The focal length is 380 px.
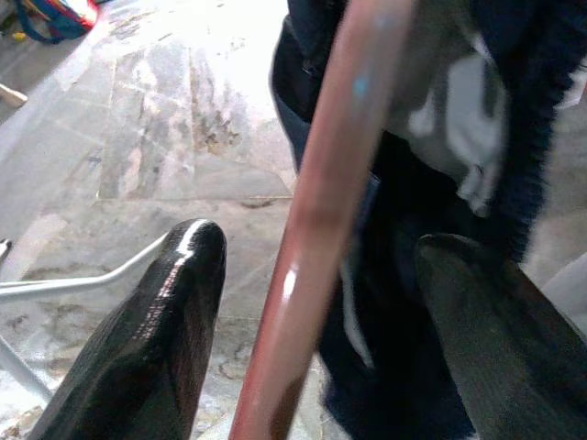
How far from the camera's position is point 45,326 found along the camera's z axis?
0.907m

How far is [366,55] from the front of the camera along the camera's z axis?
7.1 centimetres

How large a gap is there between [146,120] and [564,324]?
4.390 feet

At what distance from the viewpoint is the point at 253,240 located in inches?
35.81

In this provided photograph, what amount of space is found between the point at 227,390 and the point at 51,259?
2.082 ft

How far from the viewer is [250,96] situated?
46.69 inches

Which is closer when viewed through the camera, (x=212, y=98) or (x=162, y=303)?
(x=162, y=303)

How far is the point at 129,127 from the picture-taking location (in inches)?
48.44

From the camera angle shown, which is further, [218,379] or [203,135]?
[203,135]

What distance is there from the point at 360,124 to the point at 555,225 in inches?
35.74

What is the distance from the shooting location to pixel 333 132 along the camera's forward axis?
7.3cm

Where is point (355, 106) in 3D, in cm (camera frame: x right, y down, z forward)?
(1.1, -2.2, 7.2)

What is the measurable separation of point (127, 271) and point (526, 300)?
2.886ft

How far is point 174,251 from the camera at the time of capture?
0.262 ft

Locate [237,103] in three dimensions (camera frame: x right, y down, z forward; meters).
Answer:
(-0.196, -0.374, 1.183)

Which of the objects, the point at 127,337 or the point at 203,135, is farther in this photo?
the point at 203,135

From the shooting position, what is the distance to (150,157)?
3.718 feet

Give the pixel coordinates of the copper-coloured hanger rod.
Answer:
(316, 229)
